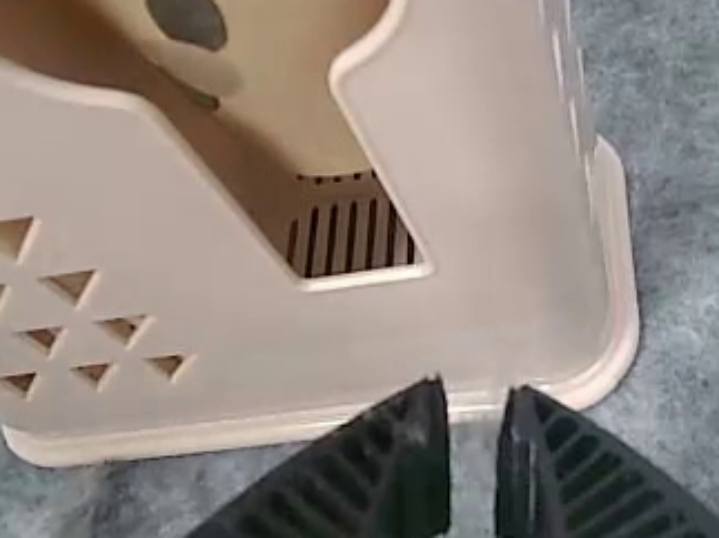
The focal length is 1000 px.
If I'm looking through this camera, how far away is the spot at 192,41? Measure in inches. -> ~5.5 in.
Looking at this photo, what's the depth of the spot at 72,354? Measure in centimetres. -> ~19.2 cm.
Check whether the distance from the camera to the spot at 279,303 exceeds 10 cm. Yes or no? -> Yes.
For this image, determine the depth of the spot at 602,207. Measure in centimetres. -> ~20.3 cm.
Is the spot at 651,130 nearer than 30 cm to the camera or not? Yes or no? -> Yes.
